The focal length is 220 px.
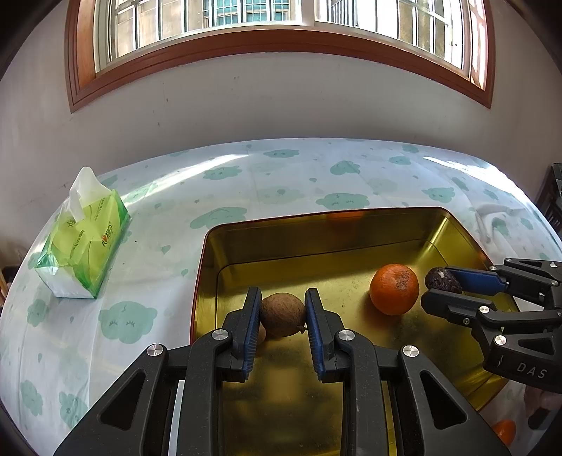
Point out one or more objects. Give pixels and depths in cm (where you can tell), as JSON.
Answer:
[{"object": "round brown fruit", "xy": [283, 316], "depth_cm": 10.1}, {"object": "green tissue pack", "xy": [84, 239]}, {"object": "dark wrinkled fruit", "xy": [443, 279], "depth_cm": 11.7}, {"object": "gold metal tray", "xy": [316, 218], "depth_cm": 17.4}, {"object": "orange", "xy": [394, 289], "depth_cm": 13.9}]

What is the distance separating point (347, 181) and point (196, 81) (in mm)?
460

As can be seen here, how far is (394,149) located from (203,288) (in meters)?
0.502

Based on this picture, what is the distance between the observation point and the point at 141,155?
518 mm

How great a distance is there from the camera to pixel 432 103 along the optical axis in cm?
48.0

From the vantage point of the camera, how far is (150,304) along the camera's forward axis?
16.3 centimetres

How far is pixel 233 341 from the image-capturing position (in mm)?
76

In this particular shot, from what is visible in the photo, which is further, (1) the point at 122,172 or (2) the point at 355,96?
(2) the point at 355,96

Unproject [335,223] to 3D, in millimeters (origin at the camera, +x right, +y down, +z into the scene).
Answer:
(45, -12, 181)

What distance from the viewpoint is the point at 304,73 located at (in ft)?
1.429

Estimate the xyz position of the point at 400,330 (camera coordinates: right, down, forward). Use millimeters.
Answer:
(96, 76, 145)

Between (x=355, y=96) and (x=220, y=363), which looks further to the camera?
(x=355, y=96)

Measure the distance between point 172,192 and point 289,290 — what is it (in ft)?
0.791

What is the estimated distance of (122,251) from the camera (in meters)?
0.208

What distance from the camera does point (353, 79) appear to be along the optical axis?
44.7 cm

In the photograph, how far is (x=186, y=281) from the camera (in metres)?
0.181

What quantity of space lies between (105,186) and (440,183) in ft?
2.207

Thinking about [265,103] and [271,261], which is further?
[265,103]
